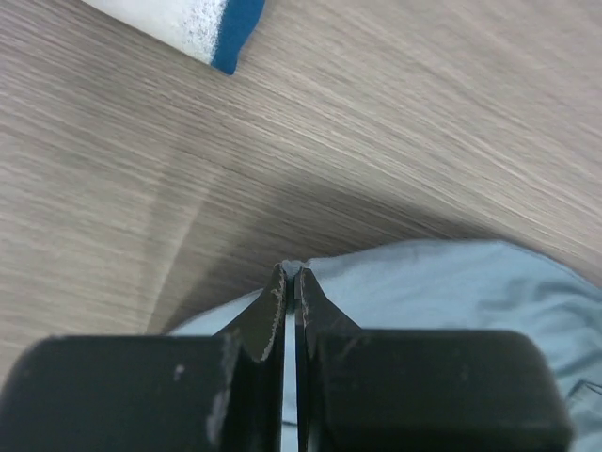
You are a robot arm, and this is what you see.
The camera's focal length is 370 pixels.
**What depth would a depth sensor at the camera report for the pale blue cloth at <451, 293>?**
29.2 cm

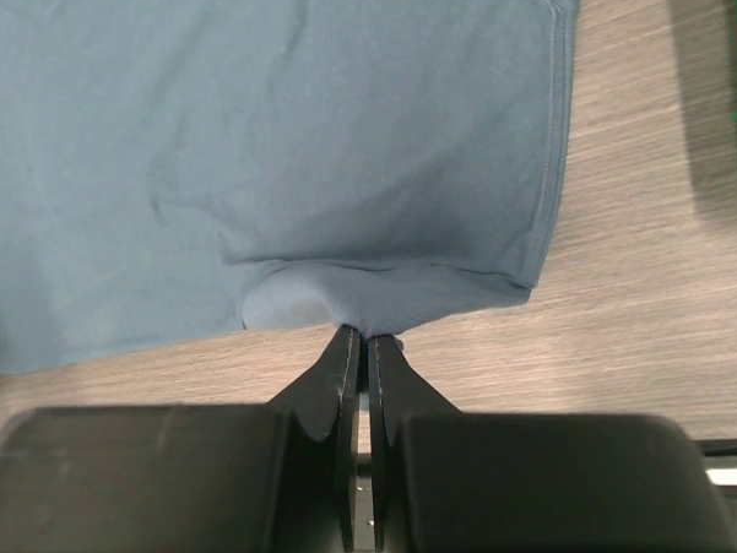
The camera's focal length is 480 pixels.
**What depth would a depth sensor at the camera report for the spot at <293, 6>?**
30.8 cm

